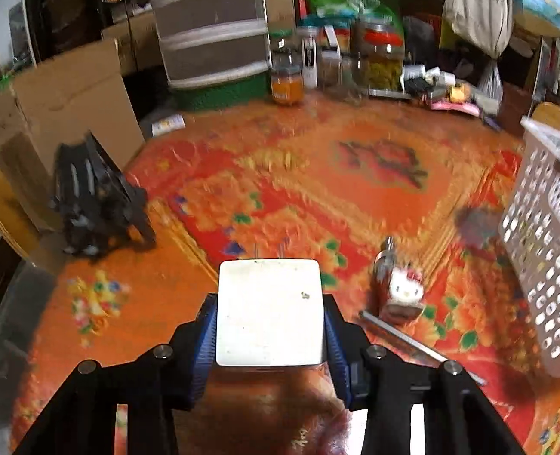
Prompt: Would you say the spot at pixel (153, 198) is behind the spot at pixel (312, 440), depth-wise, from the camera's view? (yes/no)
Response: Yes.

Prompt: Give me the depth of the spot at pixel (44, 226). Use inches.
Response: 10.0

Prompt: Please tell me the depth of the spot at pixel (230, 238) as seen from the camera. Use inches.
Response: 9.4

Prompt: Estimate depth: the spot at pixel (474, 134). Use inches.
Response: 15.4

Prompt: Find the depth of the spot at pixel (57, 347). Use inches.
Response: 6.1

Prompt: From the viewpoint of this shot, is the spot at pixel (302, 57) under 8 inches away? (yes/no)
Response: No.

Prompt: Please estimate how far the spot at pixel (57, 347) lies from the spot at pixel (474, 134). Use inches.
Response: 27.2

